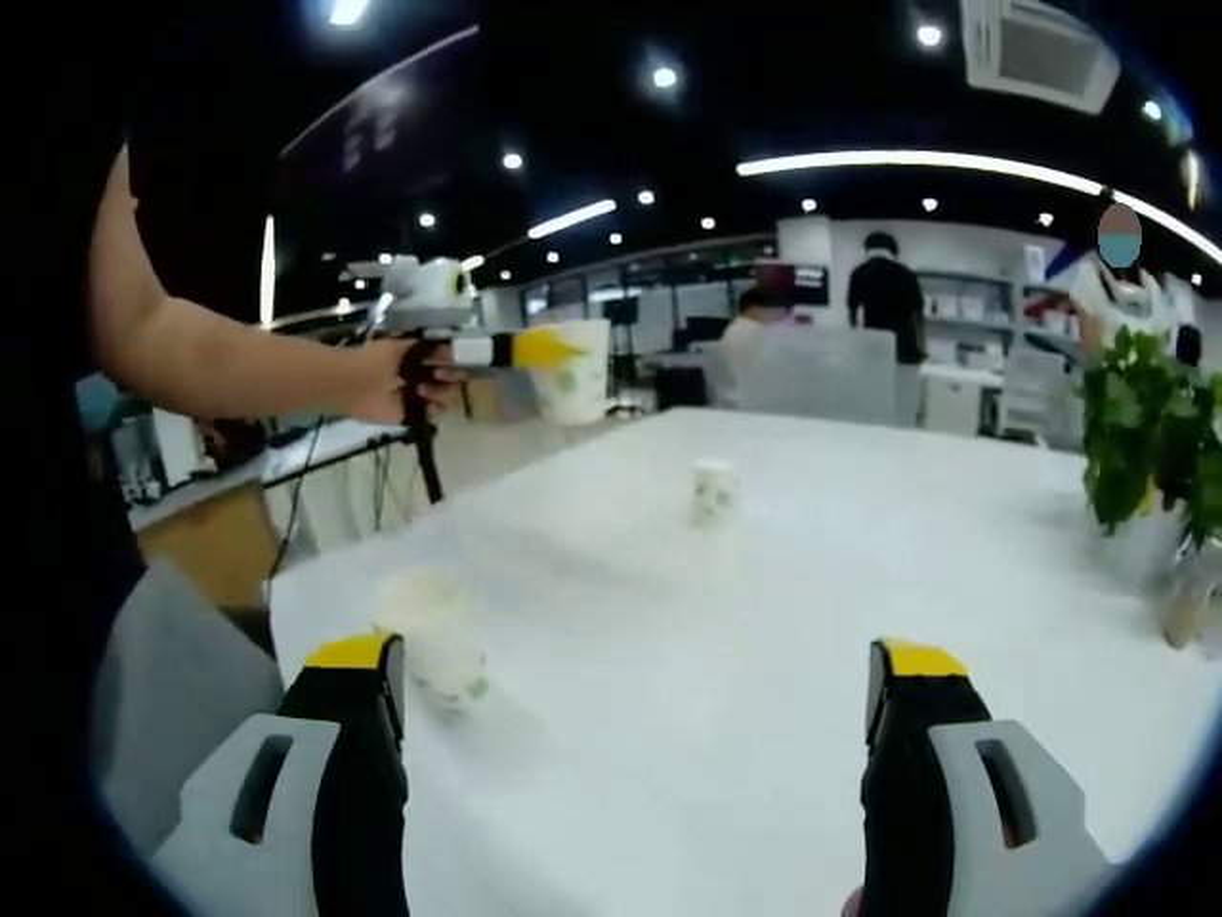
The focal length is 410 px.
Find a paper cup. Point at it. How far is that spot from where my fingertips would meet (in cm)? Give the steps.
Where the fingertips would meet: pixel (665, 631), depth ~ 12.8 cm
Paper cup: pixel (569, 390), depth ~ 31.6 cm
Ahead = object depth - fingertip depth = 31.6 - 12.8 = 18.8 cm
Right of the fingertips ~ -6.0 cm
Down from the fingertips ~ -11.5 cm
Distance = sqrt(ahead**2 + right**2 + down**2) = sqrt(18.8**2 + (-6.0)**2 + (-11.5)**2) = 22.8 cm
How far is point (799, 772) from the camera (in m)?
0.181
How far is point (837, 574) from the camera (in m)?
0.377
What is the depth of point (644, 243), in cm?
528.9
